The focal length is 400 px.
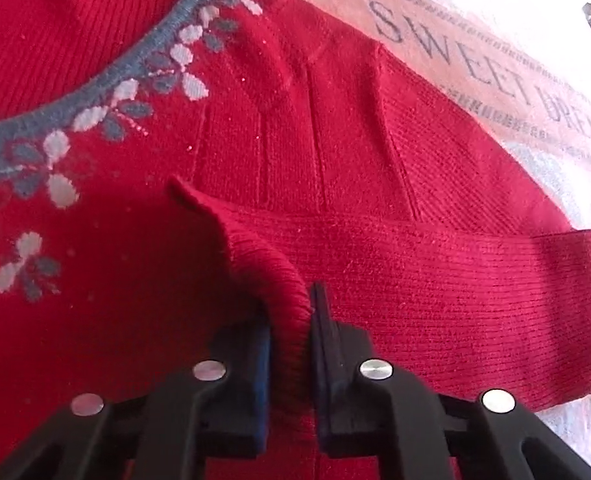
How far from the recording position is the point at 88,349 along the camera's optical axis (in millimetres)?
110

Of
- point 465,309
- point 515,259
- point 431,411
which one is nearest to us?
point 431,411

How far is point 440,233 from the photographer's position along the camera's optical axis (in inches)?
7.23

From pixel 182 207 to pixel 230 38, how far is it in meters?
0.09

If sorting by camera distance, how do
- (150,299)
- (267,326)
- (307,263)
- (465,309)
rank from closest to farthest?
1. (267,326)
2. (150,299)
3. (307,263)
4. (465,309)

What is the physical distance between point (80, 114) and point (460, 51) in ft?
0.93

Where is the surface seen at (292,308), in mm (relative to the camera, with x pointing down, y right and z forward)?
(18, -1, 105)

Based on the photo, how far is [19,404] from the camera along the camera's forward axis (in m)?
0.09

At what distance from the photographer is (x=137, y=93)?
0.14 metres

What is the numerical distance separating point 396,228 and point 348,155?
0.127 feet

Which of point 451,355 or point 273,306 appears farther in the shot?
point 451,355

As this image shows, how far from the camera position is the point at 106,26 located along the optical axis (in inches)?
5.70

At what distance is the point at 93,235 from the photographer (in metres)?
0.12

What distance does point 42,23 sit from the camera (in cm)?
13.2

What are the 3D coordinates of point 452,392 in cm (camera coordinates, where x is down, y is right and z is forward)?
(6.8, 6.8, 15.7)

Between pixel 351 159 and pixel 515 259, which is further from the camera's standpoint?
pixel 515 259

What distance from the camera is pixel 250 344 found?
0.308 feet

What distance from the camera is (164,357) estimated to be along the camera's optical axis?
0.391 ft

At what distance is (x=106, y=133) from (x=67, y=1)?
3.12 inches

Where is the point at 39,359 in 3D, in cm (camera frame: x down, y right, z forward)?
(4.0, -7.8, 10.1)

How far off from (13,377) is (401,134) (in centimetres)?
20.0

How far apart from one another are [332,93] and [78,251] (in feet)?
0.44
